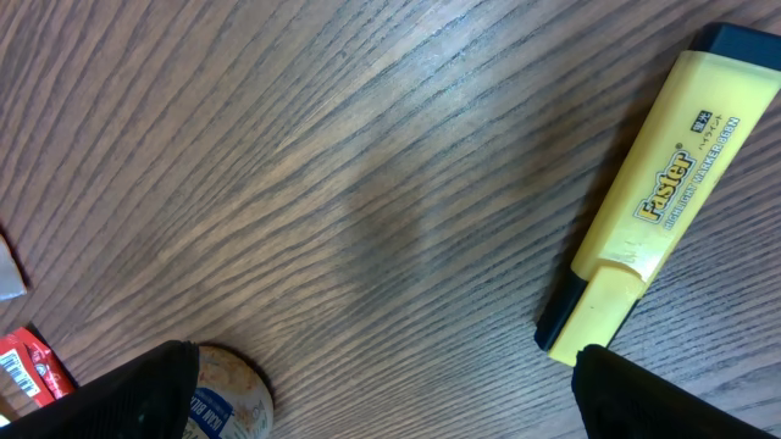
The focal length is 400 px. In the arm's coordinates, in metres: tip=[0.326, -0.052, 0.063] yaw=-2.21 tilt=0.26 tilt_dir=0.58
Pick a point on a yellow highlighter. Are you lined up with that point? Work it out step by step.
Yellow highlighter: at (723, 83)
Spot straight below the gripper: (431, 248)
Offset right in the picture ~ 0.079 m
Offset up in the picture ~ 0.063 m
Picture right, in the arm's axes = (cos(yaw), sin(yaw)) = (cos(-2.21), sin(-2.21)) = (-0.597, -0.803)
Picture up, in the arm's axes = (-sin(yaw), cos(yaw)) = (0.803, -0.597)
Move = offset right * picture right + offset up * picture up = 0.079 * (-0.597, -0.803) + 0.063 * (0.803, -0.597) = (0.003, -0.101) m
Target = tip + move = (0.326, -0.052) + (0.003, -0.101) = (0.329, -0.153) m
Length of the move = sqrt(0.003**2 + (-0.101)**2) = 0.101 m
Lined up (within 0.02 m)? 0.101 >= 0.02, so no
